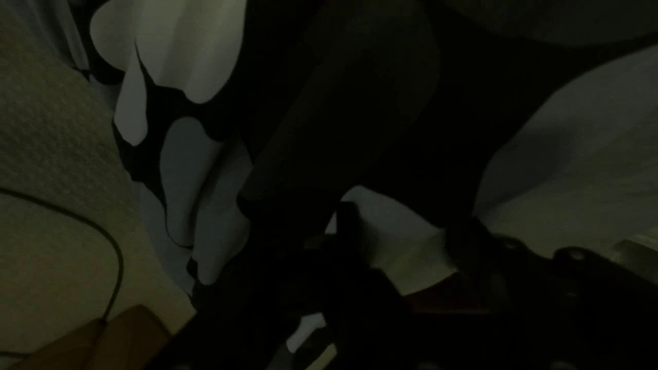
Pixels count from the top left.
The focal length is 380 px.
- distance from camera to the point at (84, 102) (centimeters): 74.6
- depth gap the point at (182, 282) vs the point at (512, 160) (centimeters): 17.7
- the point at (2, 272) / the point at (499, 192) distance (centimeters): 100.3
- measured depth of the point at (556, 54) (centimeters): 10.6
